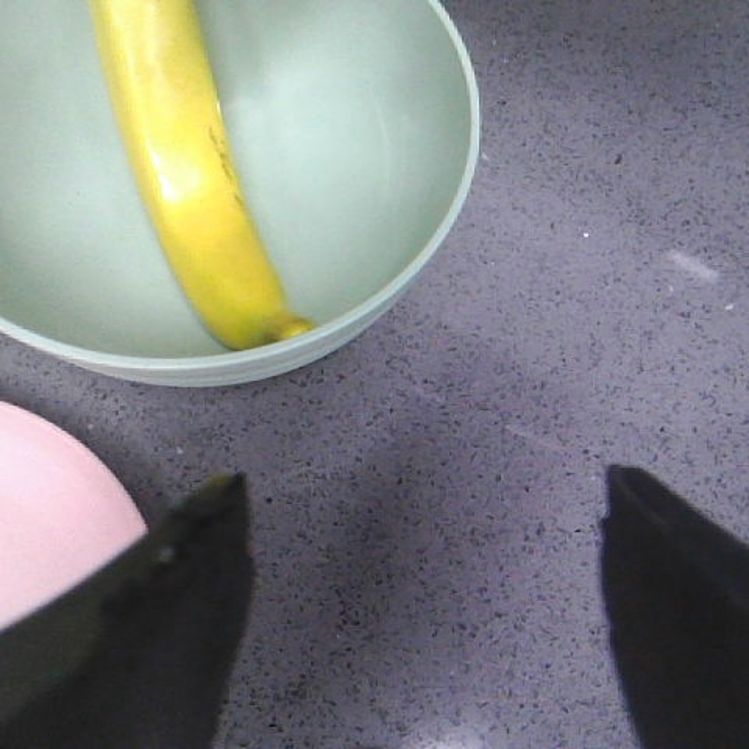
Getting the curved glossy yellow banana to the green bowl at pixel 350,97 means moving it which way on screen, right or left?
right
Where the curved glossy yellow banana is the reference, is the shallow round pale-pink plate at pixel 27,514 right or left of it in the photo?
left
The gripper should steer clear of the green bowl at pixel 350,97. Does that mean moving down or up in the image?
down
Moving forward 13 cm, would the gripper's fingertips go farther than the curved glossy yellow banana? True or false?
false
Looking from the green bowl at pixel 350,97 in the image, is the shallow round pale-pink plate at pixel 27,514 up or down?
down
